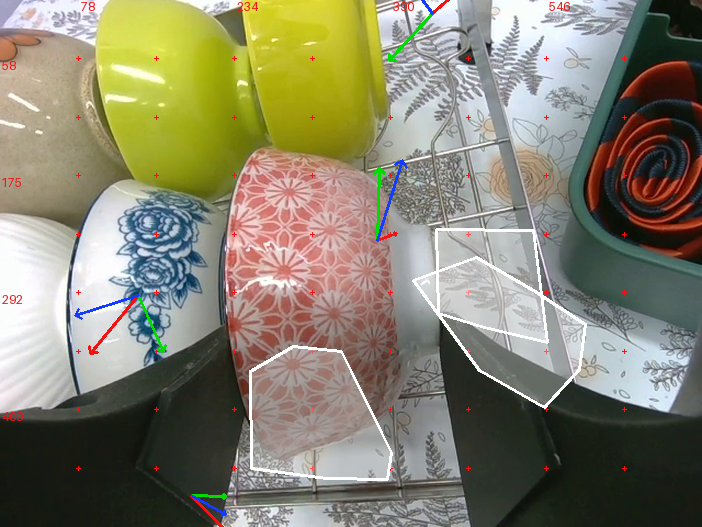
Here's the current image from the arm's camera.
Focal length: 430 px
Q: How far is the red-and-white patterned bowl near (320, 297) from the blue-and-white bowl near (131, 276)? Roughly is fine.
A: The direct distance between the red-and-white patterned bowl near (320, 297) and the blue-and-white bowl near (131, 276) works out to 0.07 metres.
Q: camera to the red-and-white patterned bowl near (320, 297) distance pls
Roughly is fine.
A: The distance from the camera to the red-and-white patterned bowl near (320, 297) is 0.11 metres.
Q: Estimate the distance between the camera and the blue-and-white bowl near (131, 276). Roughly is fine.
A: The range from the camera to the blue-and-white bowl near (131, 276) is 0.14 metres.
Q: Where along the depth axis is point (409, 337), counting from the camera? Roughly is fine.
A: From where the picture was taken, point (409, 337) is about 0.13 metres away.
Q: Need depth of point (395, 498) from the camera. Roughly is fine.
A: Measured from the camera, point (395, 498) is 0.22 metres away.
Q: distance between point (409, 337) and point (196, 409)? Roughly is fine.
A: Straight-line distance, point (409, 337) to point (196, 409): 0.06 metres.
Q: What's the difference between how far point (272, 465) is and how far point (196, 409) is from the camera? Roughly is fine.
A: Point (272, 465) sits deeper in the scene than point (196, 409), by 0.15 metres.
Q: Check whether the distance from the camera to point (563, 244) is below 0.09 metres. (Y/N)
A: N.
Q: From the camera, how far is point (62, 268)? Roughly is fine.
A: Judging by eye, point (62, 268) is 0.19 metres from the camera.
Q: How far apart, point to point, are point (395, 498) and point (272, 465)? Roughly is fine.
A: The estimated distance from point (272, 465) to point (395, 498) is 0.07 metres.
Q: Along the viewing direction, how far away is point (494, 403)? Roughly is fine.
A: The z-distance from the camera to point (494, 403) is 0.09 metres.
